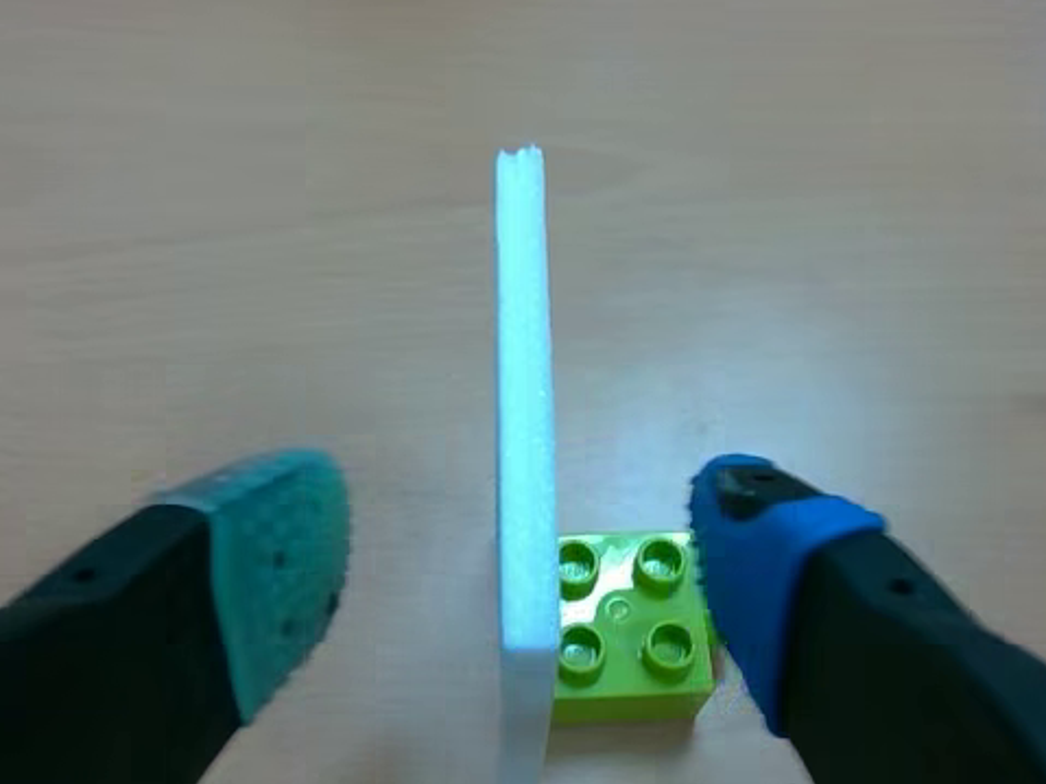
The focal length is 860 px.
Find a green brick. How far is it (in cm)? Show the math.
Pixel: (636, 627)
Endpoints: (633, 533), (633, 719)
Size in the image = 719 - 533 = 186 px
Physical size: about 3.5 cm
Depth = focal length * physical size / size in the image = 860 * 3.5 / 186 = 16.2 cm
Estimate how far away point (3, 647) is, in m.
0.076
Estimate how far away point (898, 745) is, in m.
0.091
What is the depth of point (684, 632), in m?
0.157
